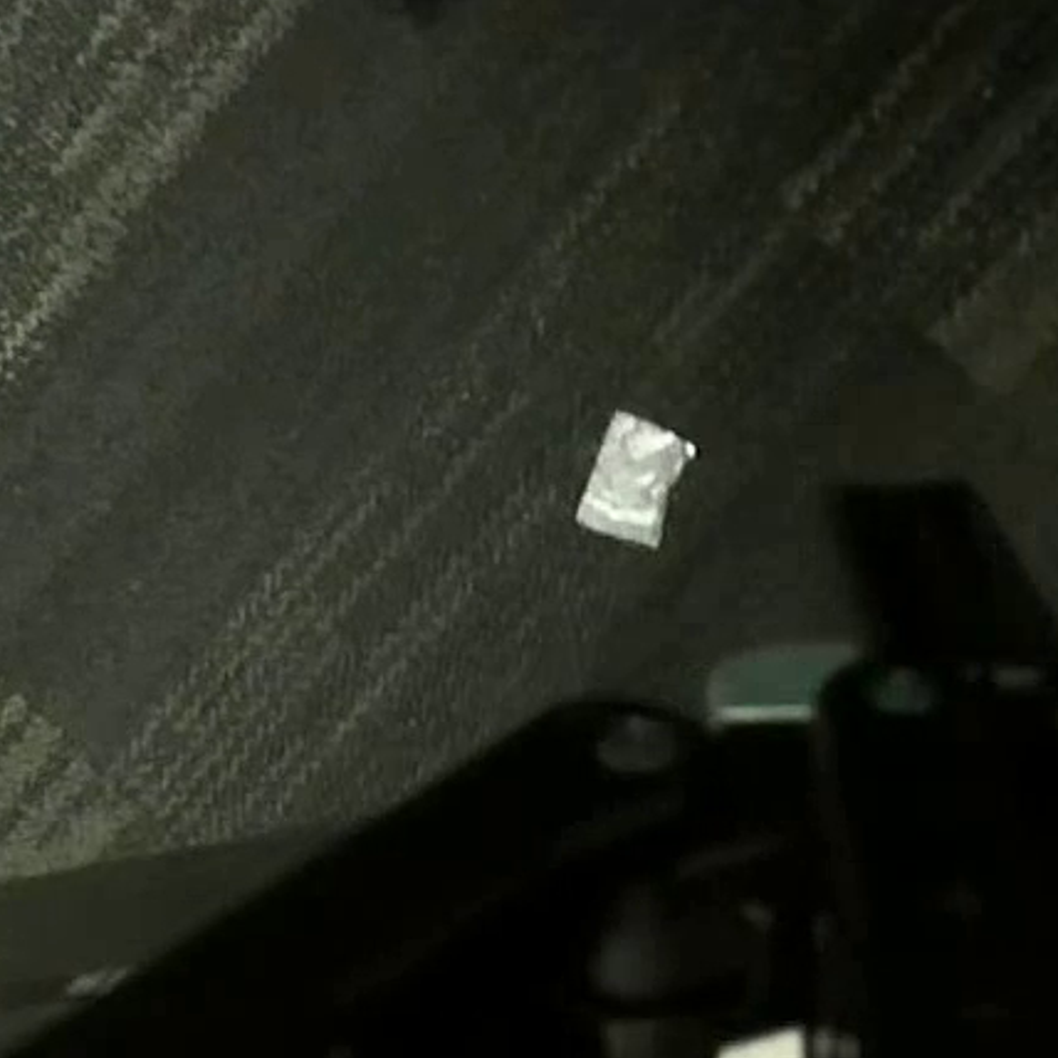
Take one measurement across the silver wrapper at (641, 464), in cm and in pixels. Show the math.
Real size ≈ 7.1 cm
Endpoints: (611, 539), (659, 422)
Apparent size = √((659 - 611)² + (539 - 422)²) = 126 px
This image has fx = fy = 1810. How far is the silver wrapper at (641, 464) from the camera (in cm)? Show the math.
Depth = focal length × real size / apparent size = 1810 × 7.1 / 126 = 102.0 cm
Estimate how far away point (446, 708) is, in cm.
106.0
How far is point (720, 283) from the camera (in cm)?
99.7
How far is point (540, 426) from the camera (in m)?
1.026
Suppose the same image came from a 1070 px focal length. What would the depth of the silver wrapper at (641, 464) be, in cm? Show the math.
Depth = focal length × real size / apparent size = 1070 × 7.1 / 126 = 60.3 cm
